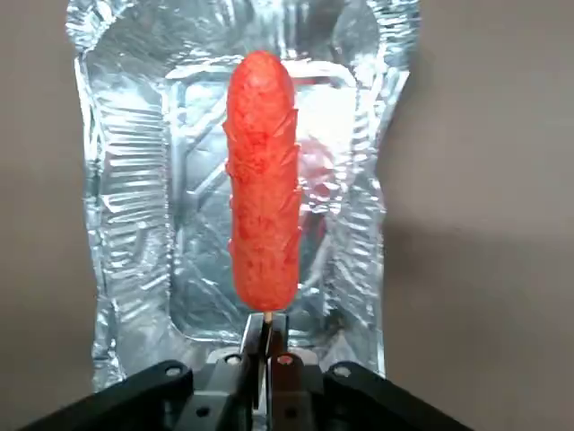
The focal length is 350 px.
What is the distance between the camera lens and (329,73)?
0.184m

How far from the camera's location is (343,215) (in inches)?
7.31

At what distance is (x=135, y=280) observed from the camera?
0.197 metres

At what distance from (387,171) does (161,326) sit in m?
0.163

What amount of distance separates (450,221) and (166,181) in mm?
168

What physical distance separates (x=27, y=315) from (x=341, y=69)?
0.859 ft

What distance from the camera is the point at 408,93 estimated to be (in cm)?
19.5

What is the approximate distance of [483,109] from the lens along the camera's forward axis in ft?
0.633

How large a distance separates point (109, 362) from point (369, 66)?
0.660 ft

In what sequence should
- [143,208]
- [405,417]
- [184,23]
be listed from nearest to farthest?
[405,417]
[184,23]
[143,208]

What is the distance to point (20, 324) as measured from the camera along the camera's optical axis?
0.795ft

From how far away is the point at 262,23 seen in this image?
6.97 inches

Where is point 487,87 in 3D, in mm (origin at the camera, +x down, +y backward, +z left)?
(-74, -191, -110)

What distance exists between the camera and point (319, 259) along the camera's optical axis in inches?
7.94

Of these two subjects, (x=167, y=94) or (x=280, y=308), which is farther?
(x=167, y=94)

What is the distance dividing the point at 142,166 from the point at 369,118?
12.5cm

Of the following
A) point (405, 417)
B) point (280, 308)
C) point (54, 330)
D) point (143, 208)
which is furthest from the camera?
point (54, 330)

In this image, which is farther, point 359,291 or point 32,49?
point 32,49

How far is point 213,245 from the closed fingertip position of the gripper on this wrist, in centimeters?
7.5

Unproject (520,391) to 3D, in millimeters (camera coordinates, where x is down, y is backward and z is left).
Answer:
(108, -218, -147)

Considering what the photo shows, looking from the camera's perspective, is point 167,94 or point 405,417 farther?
point 167,94

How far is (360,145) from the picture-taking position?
0.171 m

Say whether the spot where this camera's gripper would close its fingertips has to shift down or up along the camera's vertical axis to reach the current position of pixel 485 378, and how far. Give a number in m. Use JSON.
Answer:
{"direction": "down", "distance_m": 0.049}

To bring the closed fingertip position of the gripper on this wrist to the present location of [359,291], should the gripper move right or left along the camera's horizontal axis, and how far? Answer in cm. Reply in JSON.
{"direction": "right", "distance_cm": 4.5}

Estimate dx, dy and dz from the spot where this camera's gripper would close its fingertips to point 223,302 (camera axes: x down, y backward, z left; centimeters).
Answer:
(0.0, -5.9, 3.2)

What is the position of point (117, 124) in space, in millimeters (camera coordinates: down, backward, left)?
(-51, -183, 91)

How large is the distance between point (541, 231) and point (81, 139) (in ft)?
0.931
